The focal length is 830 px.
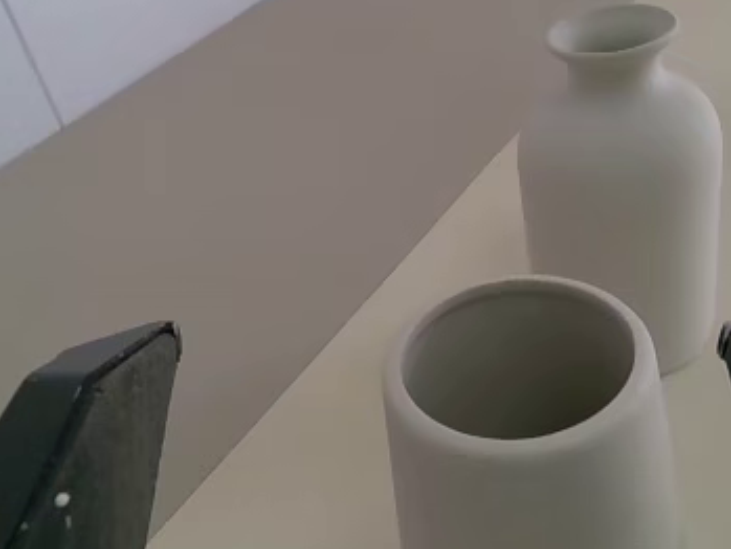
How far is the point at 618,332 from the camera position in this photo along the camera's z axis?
0.176 metres

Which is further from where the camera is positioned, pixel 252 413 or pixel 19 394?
pixel 252 413

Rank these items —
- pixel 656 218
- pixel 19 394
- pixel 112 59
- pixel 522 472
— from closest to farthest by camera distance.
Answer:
pixel 19 394 → pixel 522 472 → pixel 656 218 → pixel 112 59

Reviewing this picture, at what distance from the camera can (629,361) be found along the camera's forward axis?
0.562 ft

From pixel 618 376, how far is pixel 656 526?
0.038 metres

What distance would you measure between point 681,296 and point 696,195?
0.141 feet

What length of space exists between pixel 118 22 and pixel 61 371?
2.476 feet

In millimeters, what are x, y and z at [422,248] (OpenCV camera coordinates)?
(31, -14, 462)

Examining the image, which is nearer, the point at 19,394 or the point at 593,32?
the point at 19,394

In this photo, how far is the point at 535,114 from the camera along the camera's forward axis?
0.313 meters

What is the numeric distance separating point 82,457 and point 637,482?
13.5cm

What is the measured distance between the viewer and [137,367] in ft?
0.290

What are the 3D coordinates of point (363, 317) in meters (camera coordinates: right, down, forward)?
(-0.001, 0.022, 0.424)

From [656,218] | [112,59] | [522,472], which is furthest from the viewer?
[112,59]

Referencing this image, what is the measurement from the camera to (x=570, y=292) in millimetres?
188

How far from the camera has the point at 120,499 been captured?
8.1 centimetres

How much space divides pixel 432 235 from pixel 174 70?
1.456 feet

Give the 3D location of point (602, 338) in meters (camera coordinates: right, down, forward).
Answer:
(0.052, 0.014, 0.183)

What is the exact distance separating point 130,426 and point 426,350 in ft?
0.363

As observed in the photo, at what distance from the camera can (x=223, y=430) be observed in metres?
0.379

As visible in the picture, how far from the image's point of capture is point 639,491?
176 millimetres

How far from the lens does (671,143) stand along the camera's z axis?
297 millimetres

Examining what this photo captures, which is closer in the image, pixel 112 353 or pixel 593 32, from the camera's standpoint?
pixel 112 353
